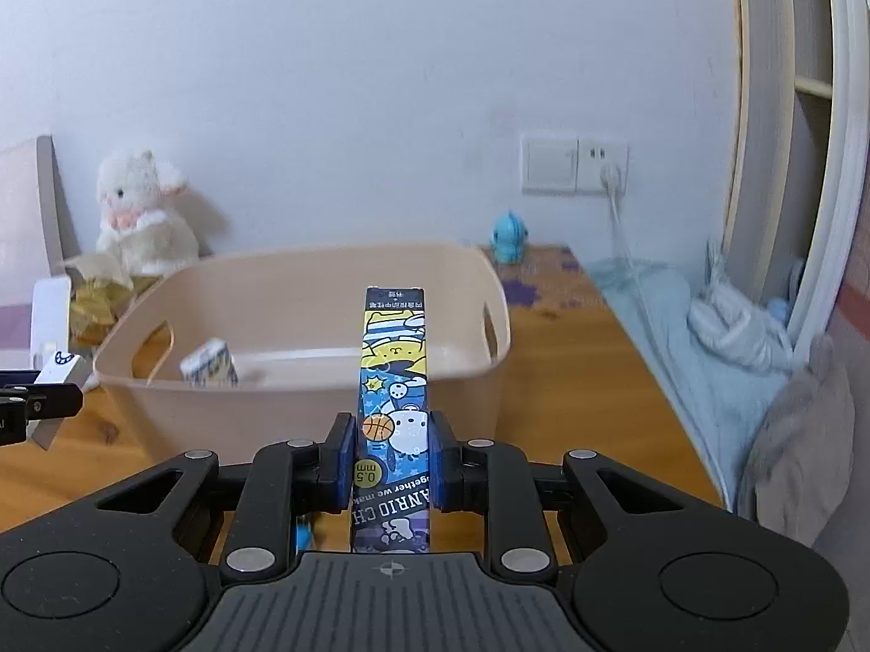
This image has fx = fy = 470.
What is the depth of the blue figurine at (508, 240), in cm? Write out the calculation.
True size ≈ 7.6 cm
Endpoints: (502, 265), (515, 214)
Size in pixels = √((515 − 502)² + (265 − 214)²) = 53 px
Depth = focal length × true size / size in pixels = 470 × 7.6 / 53 = 67.4 cm
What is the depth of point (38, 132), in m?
0.598
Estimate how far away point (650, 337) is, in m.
0.563
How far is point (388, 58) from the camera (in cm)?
56.7
